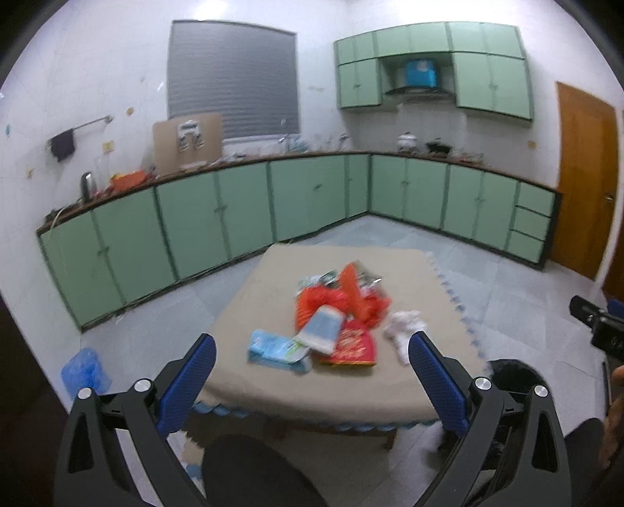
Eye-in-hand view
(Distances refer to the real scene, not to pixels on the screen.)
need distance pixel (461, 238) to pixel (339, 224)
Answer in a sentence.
Between pixel (461, 238) and pixel (339, 224), the distance is 130 cm.

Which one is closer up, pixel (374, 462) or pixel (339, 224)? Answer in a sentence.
Looking at pixel (374, 462) and pixel (339, 224), the camera sits closer to pixel (374, 462).

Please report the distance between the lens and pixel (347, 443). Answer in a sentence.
The distance between the lens and pixel (347, 443) is 64 cm.

